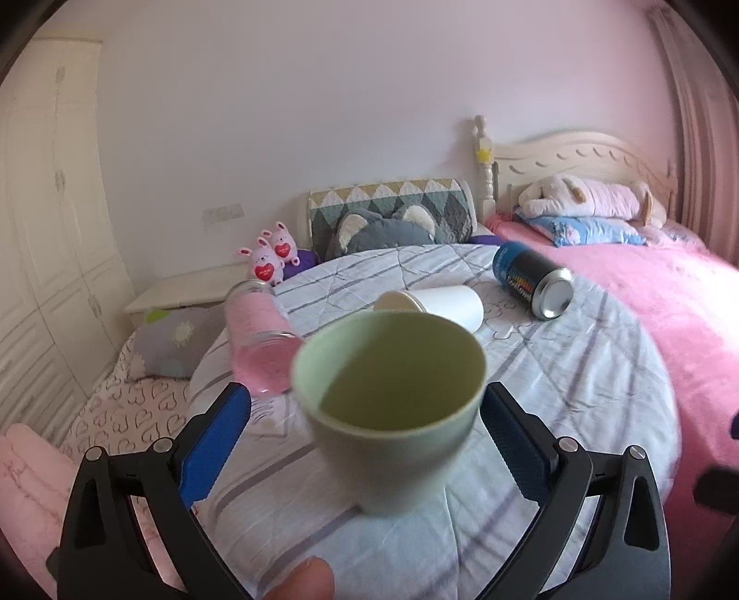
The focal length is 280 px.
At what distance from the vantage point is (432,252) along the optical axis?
503 mm

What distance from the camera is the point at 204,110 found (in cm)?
106.2

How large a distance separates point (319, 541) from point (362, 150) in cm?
134.5

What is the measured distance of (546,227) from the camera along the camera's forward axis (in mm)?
945

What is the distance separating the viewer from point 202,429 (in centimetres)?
7.5

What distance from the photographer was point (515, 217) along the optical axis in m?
1.18

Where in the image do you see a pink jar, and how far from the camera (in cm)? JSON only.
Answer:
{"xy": [258, 342], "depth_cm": 21.2}

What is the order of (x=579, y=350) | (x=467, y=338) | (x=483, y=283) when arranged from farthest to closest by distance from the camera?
(x=483, y=283) → (x=579, y=350) → (x=467, y=338)

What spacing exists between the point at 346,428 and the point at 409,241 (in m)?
0.95

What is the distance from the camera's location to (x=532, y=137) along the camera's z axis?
1.05 meters

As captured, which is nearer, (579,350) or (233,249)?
(579,350)

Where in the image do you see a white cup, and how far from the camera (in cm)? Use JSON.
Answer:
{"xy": [439, 303], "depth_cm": 22.6}

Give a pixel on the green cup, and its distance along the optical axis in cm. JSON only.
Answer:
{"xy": [390, 406], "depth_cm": 15.2}

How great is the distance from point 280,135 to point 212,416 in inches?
55.17

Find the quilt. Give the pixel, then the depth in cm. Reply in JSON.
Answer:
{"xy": [578, 383], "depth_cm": 18.4}

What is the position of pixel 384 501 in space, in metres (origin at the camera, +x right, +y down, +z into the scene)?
(0.011, 0.096, 0.113)

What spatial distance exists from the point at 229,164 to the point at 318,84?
597 mm

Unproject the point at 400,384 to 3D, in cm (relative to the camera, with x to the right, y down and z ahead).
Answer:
(2.0, 4.3, 14.7)

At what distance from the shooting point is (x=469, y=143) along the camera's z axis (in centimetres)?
111.1

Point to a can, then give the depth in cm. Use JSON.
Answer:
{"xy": [531, 281], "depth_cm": 27.3}

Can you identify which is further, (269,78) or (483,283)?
(269,78)

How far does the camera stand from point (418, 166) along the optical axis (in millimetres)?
1188
